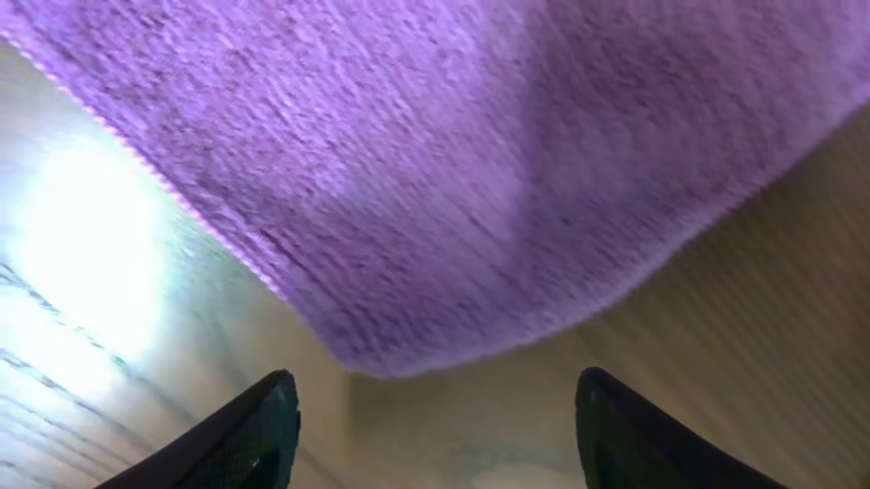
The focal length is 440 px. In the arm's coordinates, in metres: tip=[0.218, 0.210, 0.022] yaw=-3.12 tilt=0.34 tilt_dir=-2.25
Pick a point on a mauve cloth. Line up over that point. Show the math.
Mauve cloth: at (454, 160)
Going straight down, the gripper lands at: (404, 342)
Offset right in the image ≈ 0.014 m
Offset up in the image ≈ 0.052 m
Image right, in the arm's axes = (cos(yaw), sin(yaw)) = (cos(-3.12), sin(-3.12)) = (-1.000, -0.022)
Image up, in the arm's axes = (-sin(yaw), cos(yaw)) = (0.022, -1.000)
Move = offset right × image right + offset up × image up = 0.014 × (-1.000, -0.022) + 0.052 × (0.022, -1.000) = (-0.013, -0.052) m
Goal = tip + move = (0.218, 0.210) + (-0.013, -0.052) = (0.205, 0.158) m
Distance to move = √((-0.013)² + (-0.052)²) = 0.054 m
Already lined up (within 0.02 m)? 0.054 ≥ 0.02, so no
